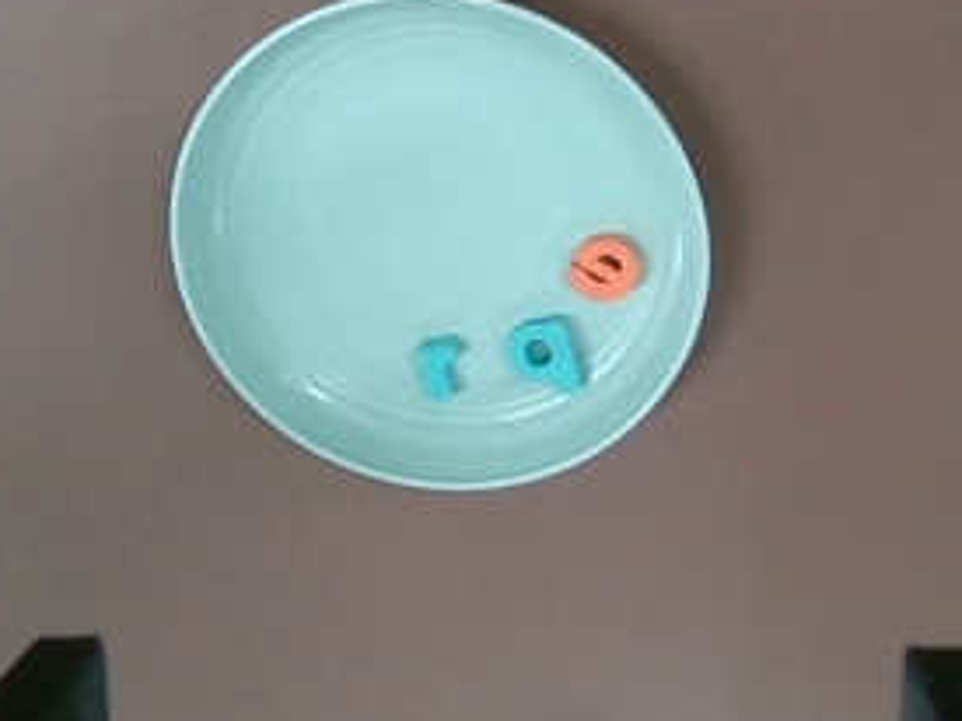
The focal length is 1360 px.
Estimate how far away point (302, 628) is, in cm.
59.4
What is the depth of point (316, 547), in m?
0.578
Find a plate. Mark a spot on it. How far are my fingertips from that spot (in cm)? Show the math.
Where the fingertips would meet: at (517, 677), depth ≈ 16.4 cm
Plate: at (393, 187), depth ≈ 50.9 cm
Ahead = object depth − fingertip depth = 50.9 − 16.4 = 34.5 cm
Right of the fingertips ≈ -6.9 cm
Down from the fingertips ≈ -5.8 cm
Straight-line distance = √(ahead² + right² + down²) = √(34.5² + (-6.9)² + (-5.8)²) = 35.7 cm
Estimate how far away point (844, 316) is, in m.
0.517
